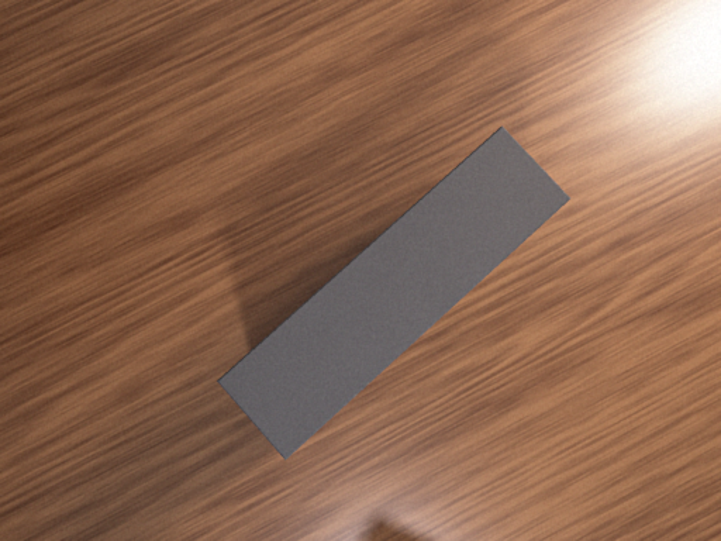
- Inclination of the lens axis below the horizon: 85 degrees
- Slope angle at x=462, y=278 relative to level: 0 degrees
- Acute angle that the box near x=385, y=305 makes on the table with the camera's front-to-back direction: 46 degrees
